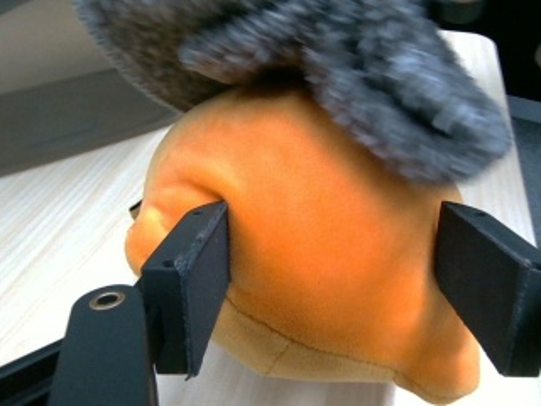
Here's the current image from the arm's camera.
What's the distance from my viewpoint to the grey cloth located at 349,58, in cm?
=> 8.6 cm
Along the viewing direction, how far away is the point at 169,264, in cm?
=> 6.6 cm
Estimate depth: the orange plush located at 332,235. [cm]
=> 8.4 cm
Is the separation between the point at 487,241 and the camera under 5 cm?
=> no
